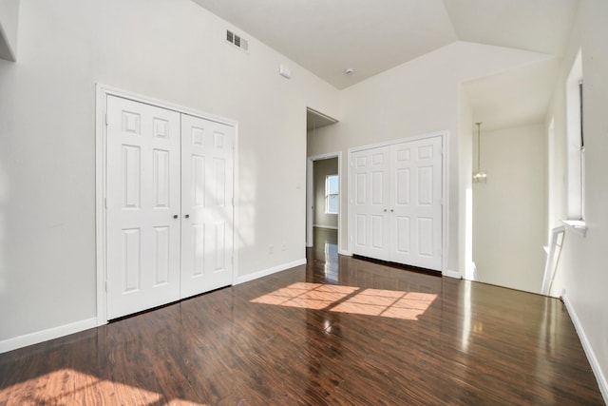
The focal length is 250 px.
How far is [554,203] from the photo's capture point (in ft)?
13.5

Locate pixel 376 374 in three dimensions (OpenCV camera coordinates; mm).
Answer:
(475, 1118, 1616)

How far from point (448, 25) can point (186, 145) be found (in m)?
3.71

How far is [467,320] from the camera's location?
2324 mm

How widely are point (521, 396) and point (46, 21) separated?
14.1ft

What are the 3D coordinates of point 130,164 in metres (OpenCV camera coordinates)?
(-1.72, -0.39, 2.45)

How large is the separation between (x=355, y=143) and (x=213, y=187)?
2.98m

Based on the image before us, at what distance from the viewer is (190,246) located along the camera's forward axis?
114 inches

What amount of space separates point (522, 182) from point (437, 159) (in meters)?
3.50

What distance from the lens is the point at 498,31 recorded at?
299 centimetres

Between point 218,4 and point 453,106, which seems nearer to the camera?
point 218,4

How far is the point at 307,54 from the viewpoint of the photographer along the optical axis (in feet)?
13.0

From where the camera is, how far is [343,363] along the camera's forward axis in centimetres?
172

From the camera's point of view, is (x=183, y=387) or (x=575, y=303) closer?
(x=183, y=387)

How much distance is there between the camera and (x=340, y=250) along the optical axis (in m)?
5.16

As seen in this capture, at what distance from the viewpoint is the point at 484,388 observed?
4.88 ft

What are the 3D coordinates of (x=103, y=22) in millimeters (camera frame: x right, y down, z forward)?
(-1874, -1684, 2307)

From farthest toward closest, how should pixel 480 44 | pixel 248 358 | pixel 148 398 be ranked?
1. pixel 480 44
2. pixel 248 358
3. pixel 148 398

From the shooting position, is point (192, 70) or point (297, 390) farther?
point (192, 70)

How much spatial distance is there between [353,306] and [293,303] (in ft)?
2.16

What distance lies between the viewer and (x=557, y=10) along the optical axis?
2367mm

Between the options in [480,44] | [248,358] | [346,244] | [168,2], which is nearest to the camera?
[248,358]

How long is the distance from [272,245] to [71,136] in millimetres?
2598
